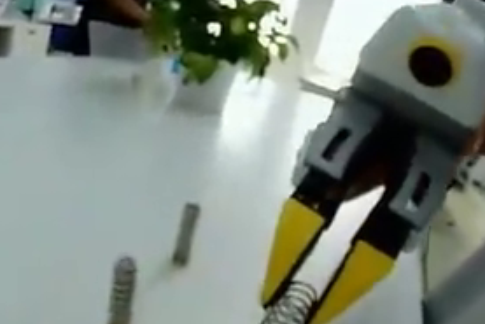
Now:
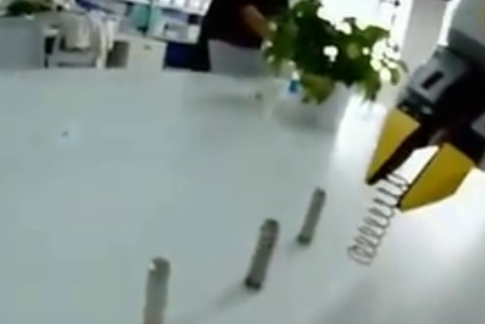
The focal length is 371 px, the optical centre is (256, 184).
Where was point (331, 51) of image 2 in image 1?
[215, 27]
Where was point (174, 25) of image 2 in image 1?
[61, 7]
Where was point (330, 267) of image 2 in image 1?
[213, 287]
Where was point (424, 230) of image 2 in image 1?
hidden
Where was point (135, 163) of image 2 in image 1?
out of view
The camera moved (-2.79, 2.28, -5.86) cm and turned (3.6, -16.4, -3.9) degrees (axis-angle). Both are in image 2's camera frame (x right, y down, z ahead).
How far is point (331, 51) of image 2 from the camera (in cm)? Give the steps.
Match in image 1: (215, 27)
Lens distortion: too large to triangulate
Estimated depth: about 87.7 cm
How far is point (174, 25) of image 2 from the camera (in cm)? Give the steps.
Match in image 1: (61, 7)
Lens distortion: too large to triangulate
Estimated depth: about 453.2 cm
